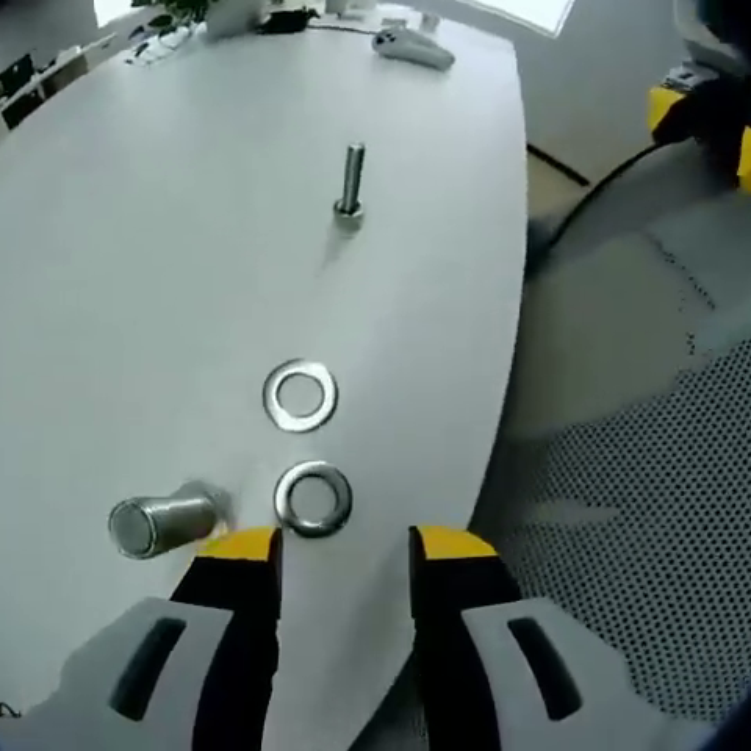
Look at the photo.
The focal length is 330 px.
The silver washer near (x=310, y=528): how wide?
Somewhere near 1.4 inches.

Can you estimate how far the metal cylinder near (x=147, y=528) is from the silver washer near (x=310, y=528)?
Best guess: 3.3 inches.

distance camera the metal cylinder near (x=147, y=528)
Looks like 3.2 inches.

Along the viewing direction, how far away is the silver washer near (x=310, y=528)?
Roughly 5.8 inches from the viewpoint.

